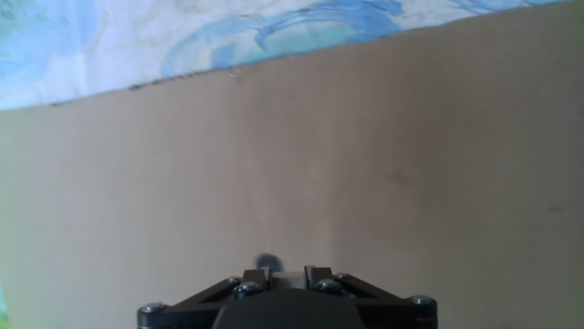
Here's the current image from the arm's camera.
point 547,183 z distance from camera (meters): 0.297
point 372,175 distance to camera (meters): 0.310
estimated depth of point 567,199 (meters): 0.297
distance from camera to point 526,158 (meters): 0.298
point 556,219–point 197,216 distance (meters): 0.266
